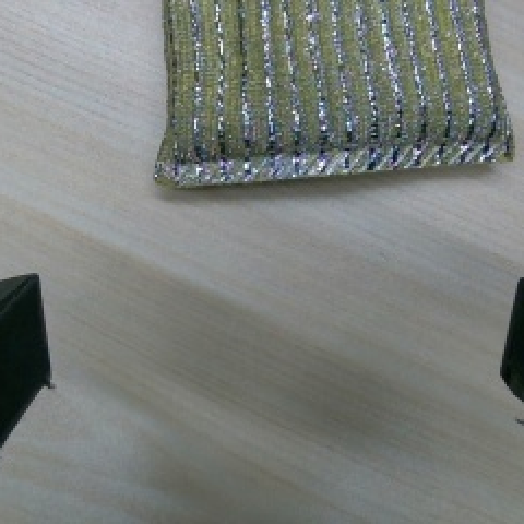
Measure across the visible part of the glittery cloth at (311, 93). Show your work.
Actual span ≈ 9.2 cm
Edge pixels: (169, 93), (501, 93)
Span in pixels = 501 − 169 = 332 px
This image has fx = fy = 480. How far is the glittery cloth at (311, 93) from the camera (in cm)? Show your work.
Distance from the camera = focal length × actual span / span in pixels = 480 × 9.2 / 332 = 13.3 cm
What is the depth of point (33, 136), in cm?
13.6
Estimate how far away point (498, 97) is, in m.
0.130
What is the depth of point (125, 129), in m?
0.136
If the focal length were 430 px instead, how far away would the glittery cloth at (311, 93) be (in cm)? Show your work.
Distance from the camera = focal length × actual span / span in pixels = 430 × 9.2 / 332 = 11.9 cm
